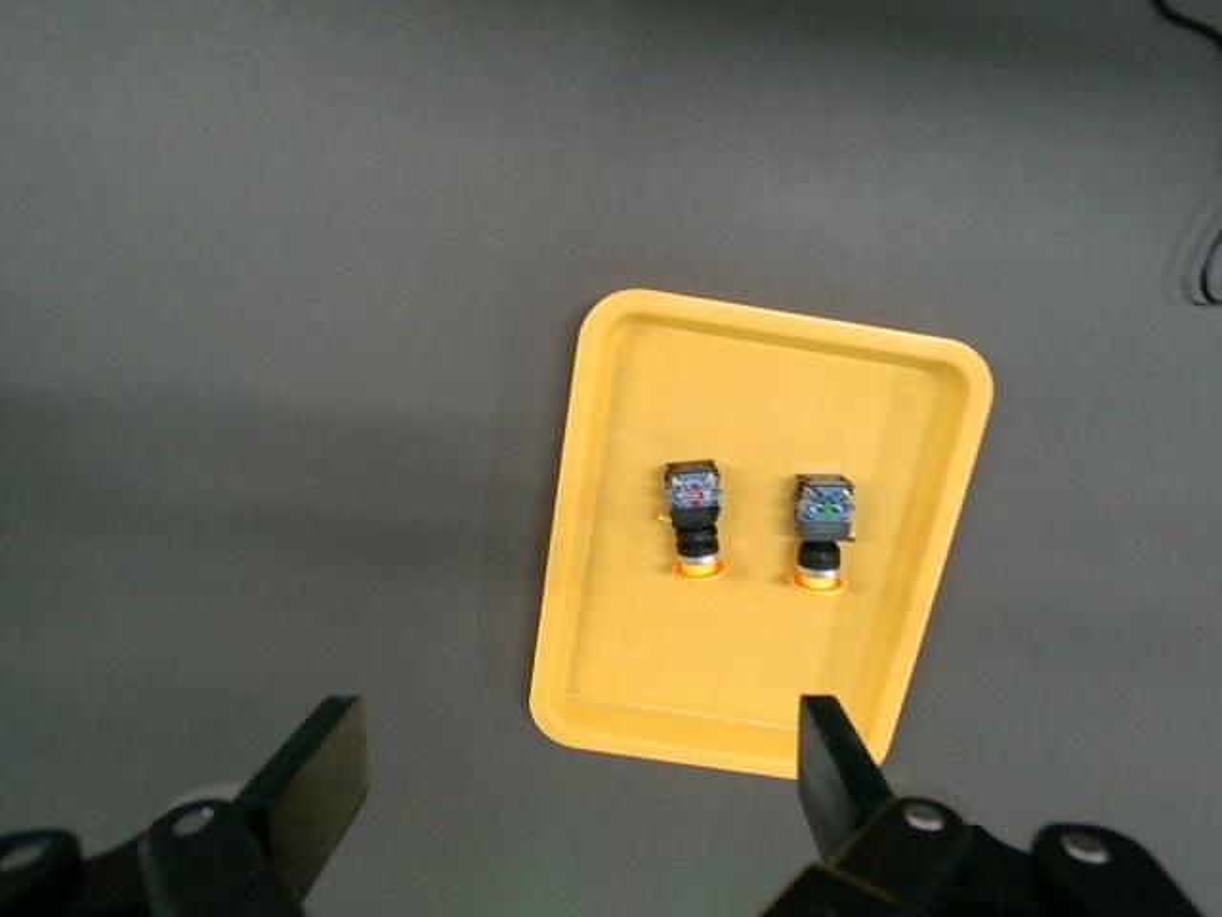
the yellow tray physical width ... 26.1cm
